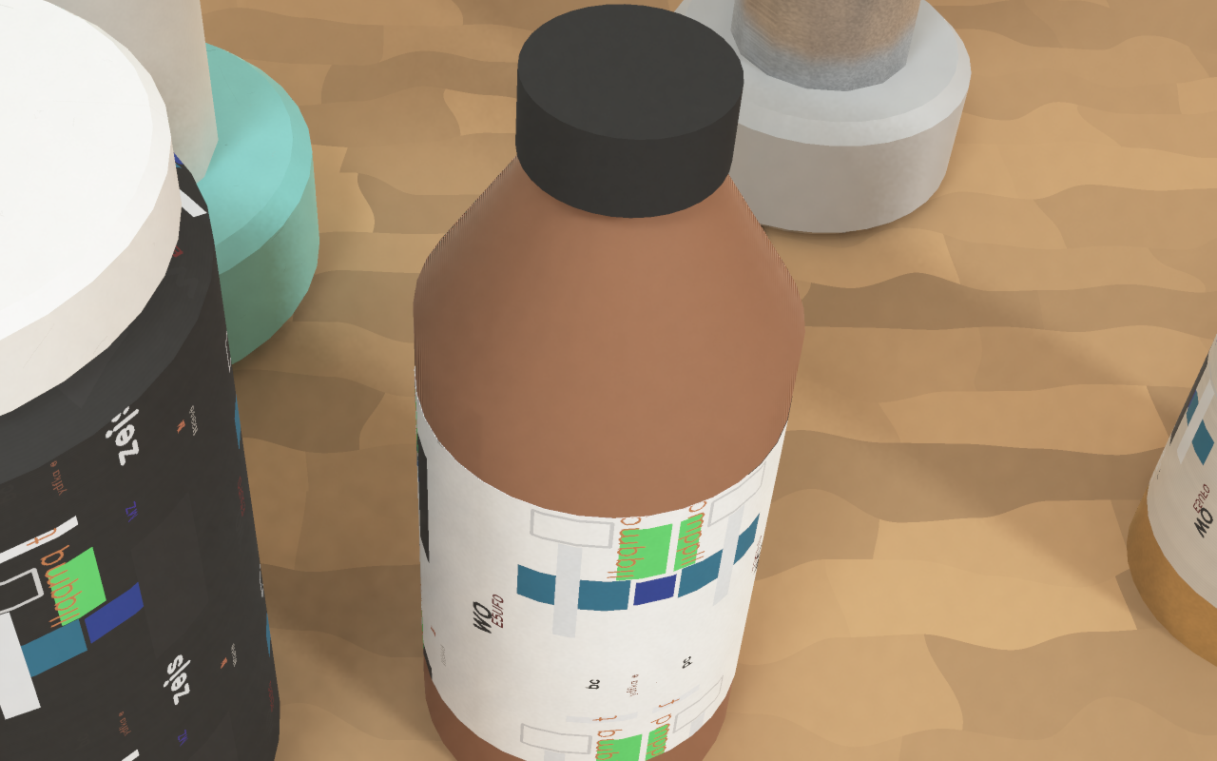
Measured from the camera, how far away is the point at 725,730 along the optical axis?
0.318 m

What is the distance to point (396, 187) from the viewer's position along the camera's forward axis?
0.421m

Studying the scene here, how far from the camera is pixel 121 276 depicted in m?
0.200

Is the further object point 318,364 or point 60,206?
point 318,364

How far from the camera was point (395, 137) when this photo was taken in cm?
43.5

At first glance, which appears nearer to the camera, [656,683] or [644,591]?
[644,591]

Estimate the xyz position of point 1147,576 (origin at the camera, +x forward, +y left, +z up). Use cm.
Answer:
(34.3, -11.0, -4.0)

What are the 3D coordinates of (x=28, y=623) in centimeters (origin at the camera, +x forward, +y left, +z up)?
(21.4, 7.4, -3.1)

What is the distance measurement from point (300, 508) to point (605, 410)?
13.6 cm

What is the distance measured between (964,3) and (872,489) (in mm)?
195

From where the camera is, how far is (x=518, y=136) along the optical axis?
225 millimetres

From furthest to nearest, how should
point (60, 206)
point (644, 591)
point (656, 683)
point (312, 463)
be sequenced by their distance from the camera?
point (312, 463), point (656, 683), point (644, 591), point (60, 206)

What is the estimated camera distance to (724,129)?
0.218m

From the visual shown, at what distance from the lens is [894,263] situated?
413 mm

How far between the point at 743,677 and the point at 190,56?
0.169 meters

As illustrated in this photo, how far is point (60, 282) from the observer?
7.55 inches

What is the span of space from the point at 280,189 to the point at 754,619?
13.8 cm

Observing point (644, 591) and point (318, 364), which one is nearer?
point (644, 591)

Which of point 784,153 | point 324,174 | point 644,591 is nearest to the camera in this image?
point 644,591

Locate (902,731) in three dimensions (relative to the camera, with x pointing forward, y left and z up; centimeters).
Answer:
(32.0, -5.6, -6.7)

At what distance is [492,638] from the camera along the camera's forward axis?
10.72 inches

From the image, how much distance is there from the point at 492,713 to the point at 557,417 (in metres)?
0.078

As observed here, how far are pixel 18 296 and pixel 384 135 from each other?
252 millimetres
